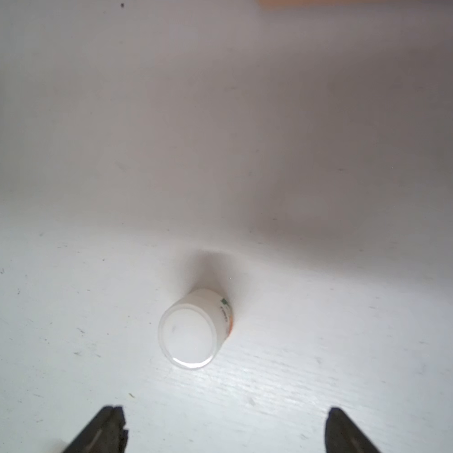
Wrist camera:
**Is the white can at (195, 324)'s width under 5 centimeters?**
yes

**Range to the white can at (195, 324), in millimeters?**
154

